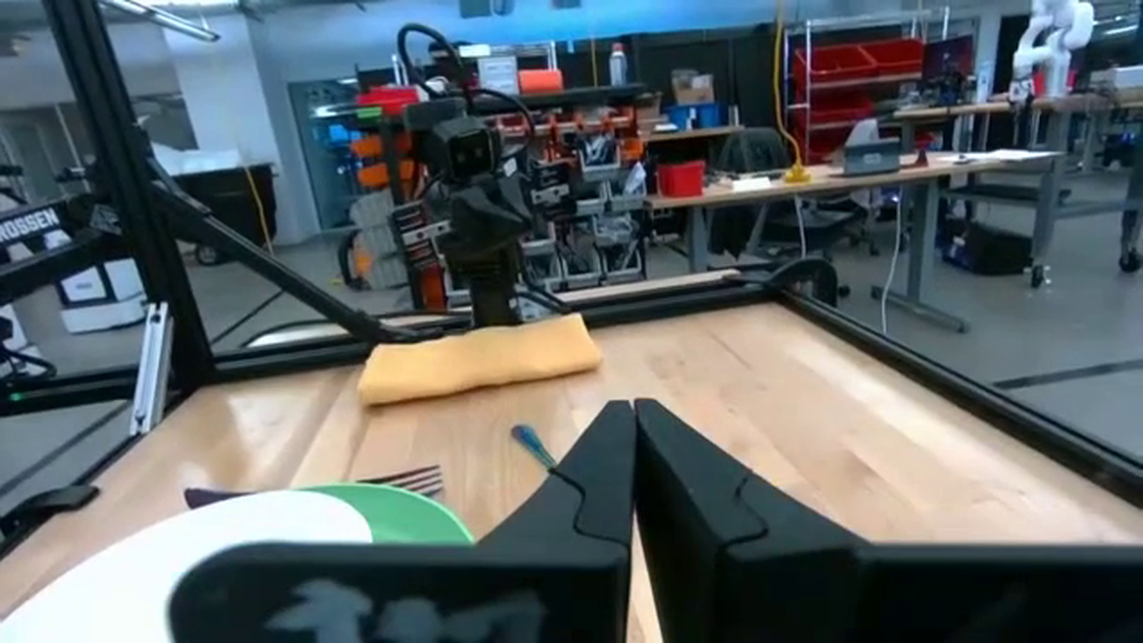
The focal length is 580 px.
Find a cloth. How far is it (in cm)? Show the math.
Position in the image: (545, 349)
Edges: (362, 378), (591, 341)
Size in the image = √((591 − 362)² + (378 − 341)²) = 232 px
Actual size ≈ 24.1 cm
Depth = focal length × actual size ÷ size in the image = 580 × 24.1 ÷ 232 = 60.2 cm
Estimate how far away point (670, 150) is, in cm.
408.6
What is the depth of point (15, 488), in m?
2.072
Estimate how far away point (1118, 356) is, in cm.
230.6
